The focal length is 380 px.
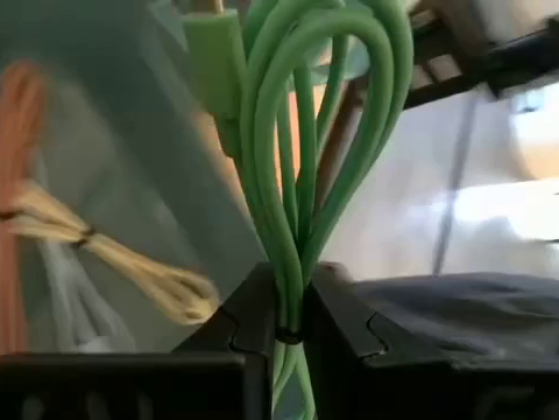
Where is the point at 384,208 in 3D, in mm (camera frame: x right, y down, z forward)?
(497, -8, 1846)

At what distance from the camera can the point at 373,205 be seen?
70.28 inches

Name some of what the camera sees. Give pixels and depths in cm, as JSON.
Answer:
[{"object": "green plug", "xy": [217, 70], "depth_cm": 7.2}]

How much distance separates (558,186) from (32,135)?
11.379 ft

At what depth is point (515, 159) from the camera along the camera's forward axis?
2958 millimetres

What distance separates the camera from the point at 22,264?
0.658 feet

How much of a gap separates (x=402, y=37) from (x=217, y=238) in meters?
0.23

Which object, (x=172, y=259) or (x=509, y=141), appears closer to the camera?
(x=172, y=259)

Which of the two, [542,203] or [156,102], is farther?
[542,203]

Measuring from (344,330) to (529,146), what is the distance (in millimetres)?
3417

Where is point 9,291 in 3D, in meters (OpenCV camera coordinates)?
(-0.148, 0.045, 0.194)

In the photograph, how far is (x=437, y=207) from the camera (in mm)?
2164

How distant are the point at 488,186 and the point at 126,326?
281.8cm

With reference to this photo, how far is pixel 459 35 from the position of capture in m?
0.54

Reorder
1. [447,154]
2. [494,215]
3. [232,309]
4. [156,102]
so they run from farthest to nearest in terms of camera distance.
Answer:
[494,215]
[447,154]
[156,102]
[232,309]

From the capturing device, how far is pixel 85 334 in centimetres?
22.1

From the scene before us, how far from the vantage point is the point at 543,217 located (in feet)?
9.86

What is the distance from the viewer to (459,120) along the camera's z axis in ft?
7.95
